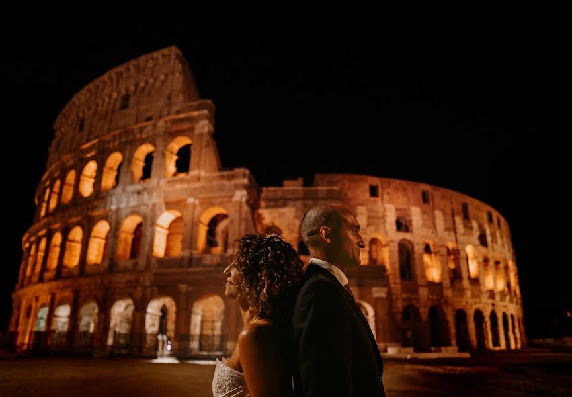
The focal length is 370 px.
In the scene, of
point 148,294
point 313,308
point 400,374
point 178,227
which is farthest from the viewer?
point 178,227

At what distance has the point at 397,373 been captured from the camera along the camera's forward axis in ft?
35.9

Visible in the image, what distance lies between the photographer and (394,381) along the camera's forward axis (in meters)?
9.27

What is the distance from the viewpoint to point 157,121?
871 inches

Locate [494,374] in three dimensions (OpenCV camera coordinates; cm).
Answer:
(626, 528, 1120)

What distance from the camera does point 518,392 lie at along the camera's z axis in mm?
8117

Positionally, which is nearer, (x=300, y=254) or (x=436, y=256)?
(x=300, y=254)

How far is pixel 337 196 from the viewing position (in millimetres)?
21531

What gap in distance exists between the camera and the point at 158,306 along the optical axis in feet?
64.1

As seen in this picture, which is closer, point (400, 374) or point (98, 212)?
point (400, 374)

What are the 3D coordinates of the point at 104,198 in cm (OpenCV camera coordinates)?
(-1048, 2, 2161)

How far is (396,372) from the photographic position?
11.1 m

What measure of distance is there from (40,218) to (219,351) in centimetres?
1748

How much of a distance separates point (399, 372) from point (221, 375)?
34.5 ft

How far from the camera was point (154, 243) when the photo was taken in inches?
771

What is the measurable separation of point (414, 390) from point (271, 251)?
7.51 metres

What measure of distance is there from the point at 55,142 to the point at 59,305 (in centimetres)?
1378

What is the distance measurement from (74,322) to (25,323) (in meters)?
6.16

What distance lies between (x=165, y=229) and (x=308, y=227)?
19.6 metres

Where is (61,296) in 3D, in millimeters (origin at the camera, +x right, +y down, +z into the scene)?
(-12729, 5560, 21156)

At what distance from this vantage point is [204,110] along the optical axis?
21.0 m

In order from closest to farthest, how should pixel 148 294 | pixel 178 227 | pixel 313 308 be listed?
pixel 313 308 → pixel 148 294 → pixel 178 227

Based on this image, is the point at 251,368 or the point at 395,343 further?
the point at 395,343
